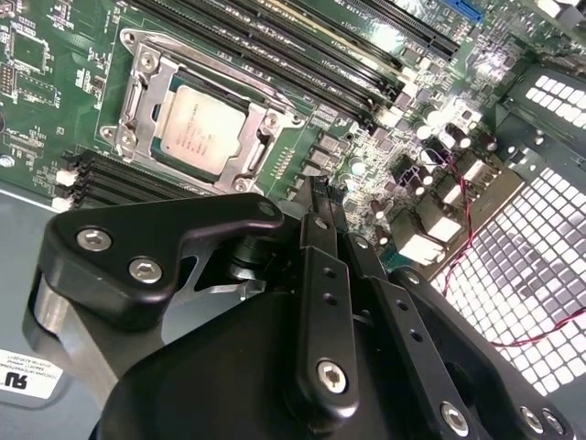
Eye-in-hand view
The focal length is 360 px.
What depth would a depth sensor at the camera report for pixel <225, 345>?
7.1 centimetres.

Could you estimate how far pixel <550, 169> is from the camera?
17.7 centimetres.

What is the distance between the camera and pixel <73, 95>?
19.6 centimetres.

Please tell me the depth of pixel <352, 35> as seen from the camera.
17.9 centimetres.

